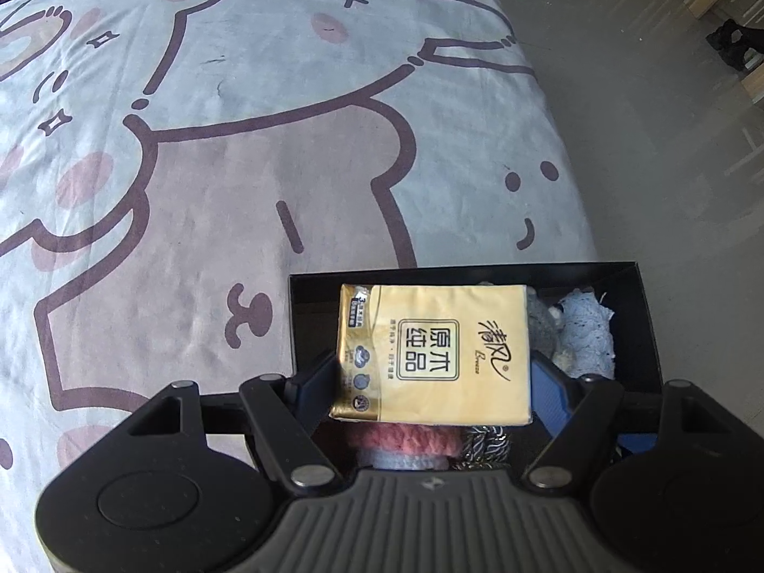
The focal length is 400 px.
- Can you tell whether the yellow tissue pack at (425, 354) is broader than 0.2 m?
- No.
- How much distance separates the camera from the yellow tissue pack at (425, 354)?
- 5.5 in.
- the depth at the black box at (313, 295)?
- 7.1 in.
